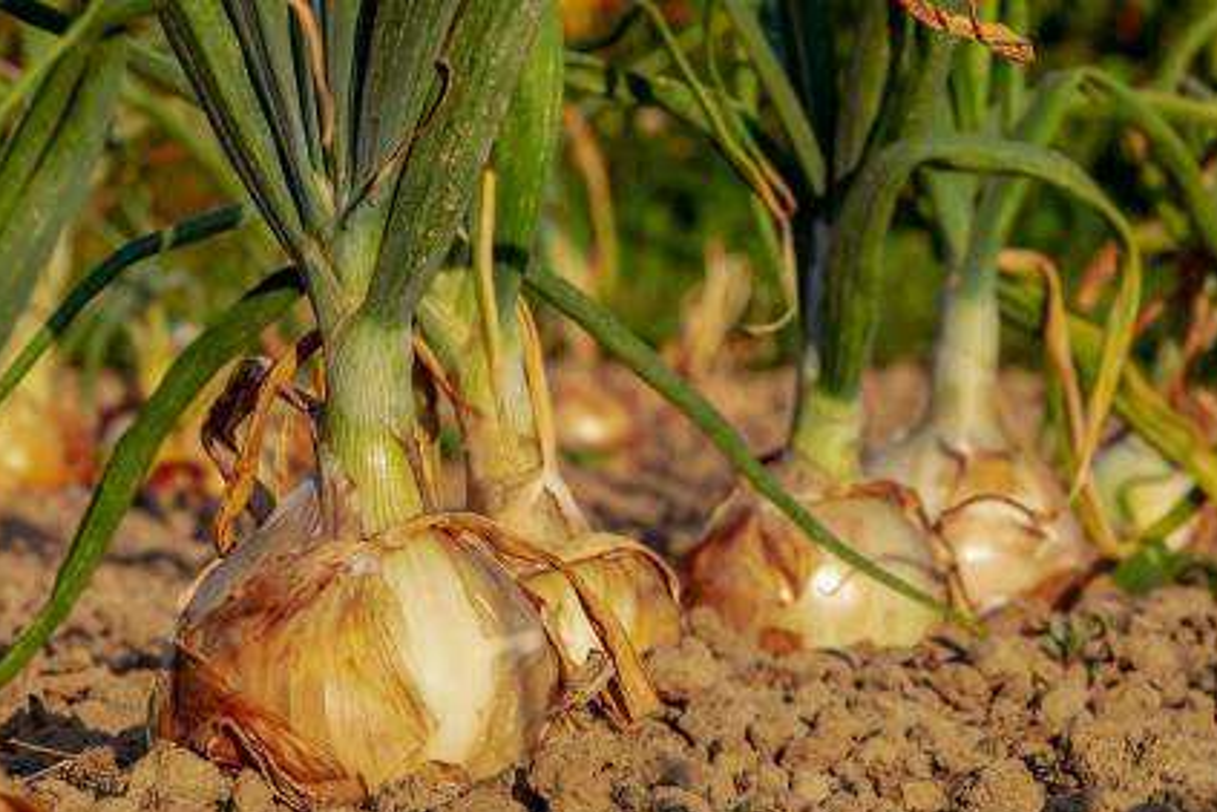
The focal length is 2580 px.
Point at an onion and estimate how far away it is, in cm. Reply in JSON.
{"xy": [369, 652], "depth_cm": 50.6}
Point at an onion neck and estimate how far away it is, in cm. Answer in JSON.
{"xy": [375, 418], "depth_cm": 53.0}
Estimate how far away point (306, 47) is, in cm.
51.6
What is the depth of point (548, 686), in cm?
53.2
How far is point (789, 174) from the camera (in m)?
0.690
